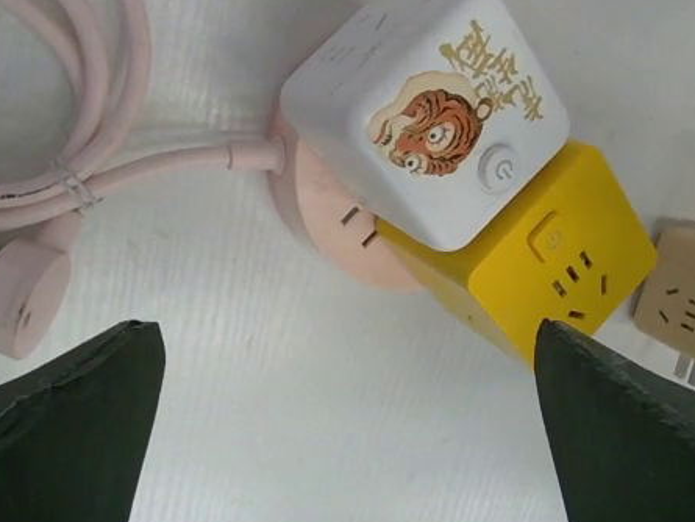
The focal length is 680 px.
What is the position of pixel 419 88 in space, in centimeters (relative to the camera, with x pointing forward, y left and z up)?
(17.7, -1.8, 4.4)

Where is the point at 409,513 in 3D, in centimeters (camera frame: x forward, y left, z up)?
(34.8, -3.0, -12.5)

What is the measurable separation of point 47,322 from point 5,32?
0.093m

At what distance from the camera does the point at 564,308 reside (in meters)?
0.222

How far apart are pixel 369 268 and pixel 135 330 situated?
12.8 centimetres

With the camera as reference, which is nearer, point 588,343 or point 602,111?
point 588,343

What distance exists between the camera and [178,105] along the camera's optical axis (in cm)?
24.3

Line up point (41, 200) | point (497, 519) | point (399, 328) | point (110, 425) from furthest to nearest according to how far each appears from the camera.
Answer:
point (497, 519) > point (399, 328) > point (41, 200) > point (110, 425)

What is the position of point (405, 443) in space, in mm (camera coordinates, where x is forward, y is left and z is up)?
(332, -27, -87)

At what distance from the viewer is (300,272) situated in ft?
0.925

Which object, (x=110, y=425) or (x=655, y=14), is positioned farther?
(x=655, y=14)

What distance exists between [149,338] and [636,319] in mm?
294

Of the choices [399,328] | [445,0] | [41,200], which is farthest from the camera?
[399,328]

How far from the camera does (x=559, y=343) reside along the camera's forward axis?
13.4 centimetres

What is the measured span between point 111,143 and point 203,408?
11.6cm

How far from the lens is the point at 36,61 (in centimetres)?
22.2

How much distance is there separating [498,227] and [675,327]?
0.626 feet

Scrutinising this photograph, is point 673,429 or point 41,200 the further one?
point 41,200

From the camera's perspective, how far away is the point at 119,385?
12.6cm

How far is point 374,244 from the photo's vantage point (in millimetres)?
254

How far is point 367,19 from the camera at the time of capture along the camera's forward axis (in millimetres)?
211

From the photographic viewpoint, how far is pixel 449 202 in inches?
7.55

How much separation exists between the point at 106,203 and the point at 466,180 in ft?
0.420
